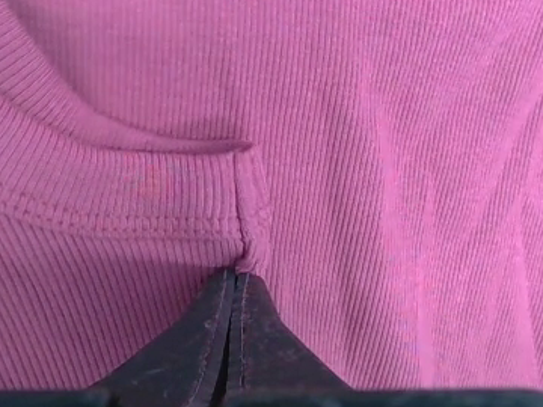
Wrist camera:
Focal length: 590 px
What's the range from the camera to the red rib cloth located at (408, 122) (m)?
0.169 meters
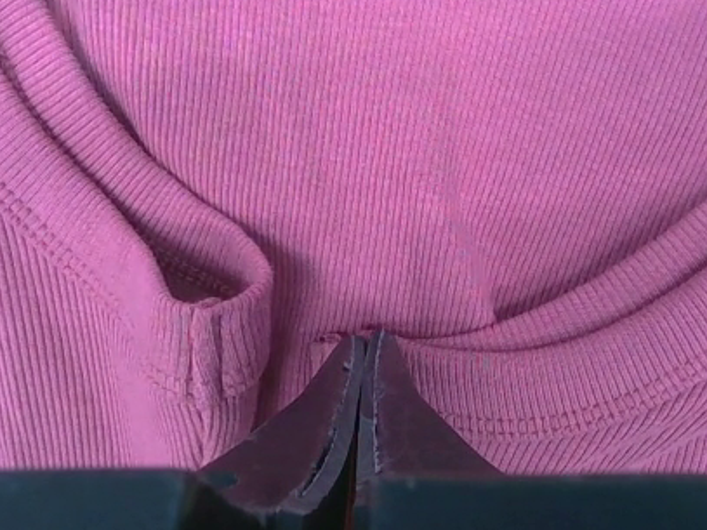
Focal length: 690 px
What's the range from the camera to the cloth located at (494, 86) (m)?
0.141 meters
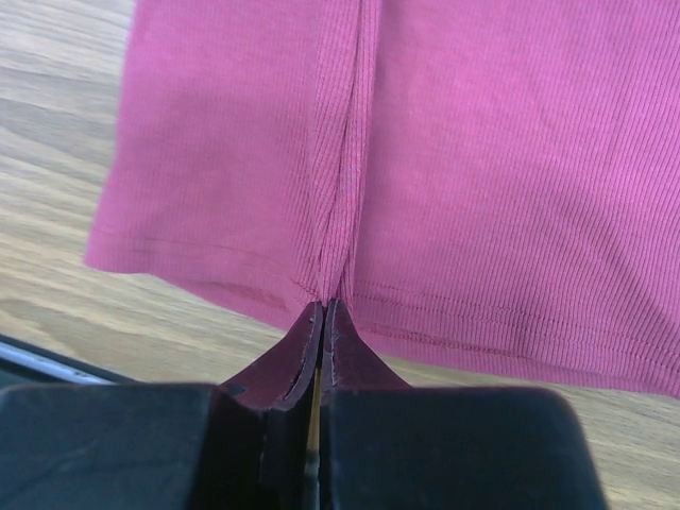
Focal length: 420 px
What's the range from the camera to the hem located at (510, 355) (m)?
0.174 meters
